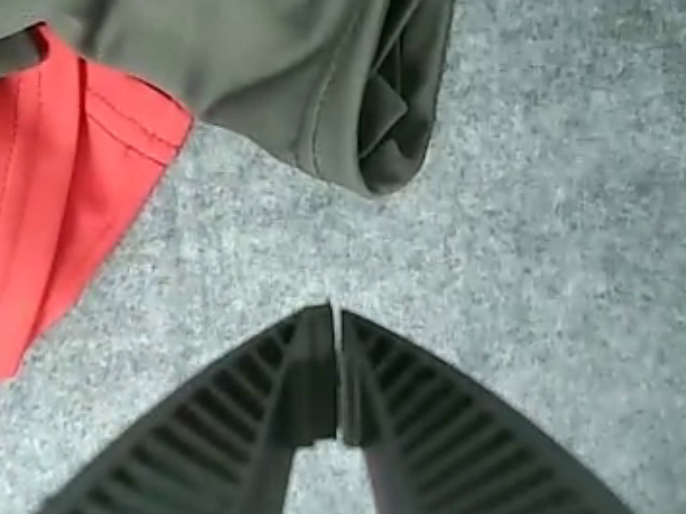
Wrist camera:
1. In this image, is the spot at pixel 167,201 over 10 centimeters away from the camera? Return a boolean.
true
2. Can you measure the spot at pixel 567,389 to the spot at pixel 167,201? In centimetres, please. Use a full sentence.
distance from the spot at pixel 567,389 to the spot at pixel 167,201 is roughly 12.8 centimeters
3. Which is nearer in depth, the spot at pixel 319,82 or the spot at pixel 567,389? Use a full sentence.
Of the spot at pixel 567,389 and the spot at pixel 319,82, the one nearer the lens is the spot at pixel 319,82.
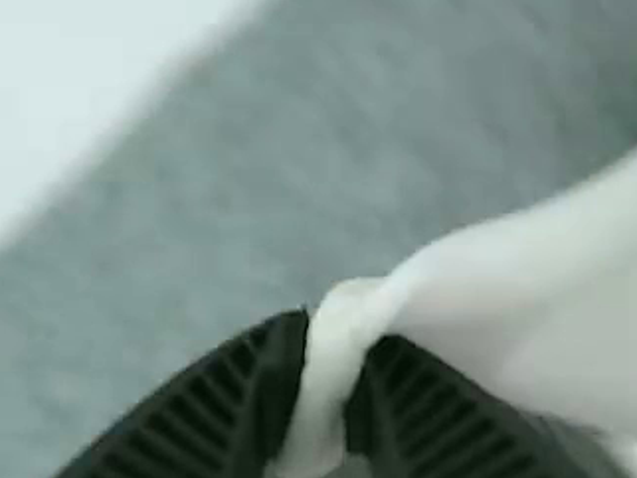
4. In this image, is the spot at pixel 430,439 over 20 centimeters away from the camera? Return a boolean.
false
5. Can you measure the spot at pixel 430,439 to the spot at pixel 307,429? In centimetres, please. Use a full sentence.
distance from the spot at pixel 430,439 to the spot at pixel 307,429 is roughly 2.6 centimeters
6. Which is nearer in depth, the spot at pixel 54,297 or the spot at pixel 469,176? Use a full sentence.
Of the spot at pixel 469,176 and the spot at pixel 54,297, the one nearer the lens is the spot at pixel 469,176.
